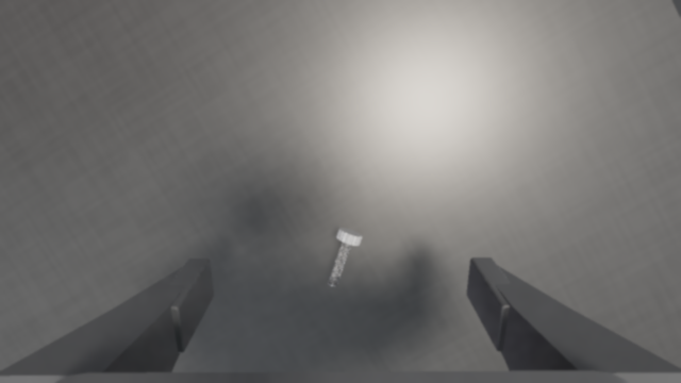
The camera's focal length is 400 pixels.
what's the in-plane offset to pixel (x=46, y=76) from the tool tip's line Left: 17.5 centimetres, up: 7.5 centimetres
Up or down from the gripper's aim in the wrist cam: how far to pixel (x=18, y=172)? Up: 1.8 centimetres
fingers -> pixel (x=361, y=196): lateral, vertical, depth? Right: 1.3 centimetres, up: 0.7 centimetres, forward: 8.1 centimetres
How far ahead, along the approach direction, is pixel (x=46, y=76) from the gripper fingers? Approximately 10.4 centimetres
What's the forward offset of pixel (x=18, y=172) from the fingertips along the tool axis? Approximately 9.4 centimetres
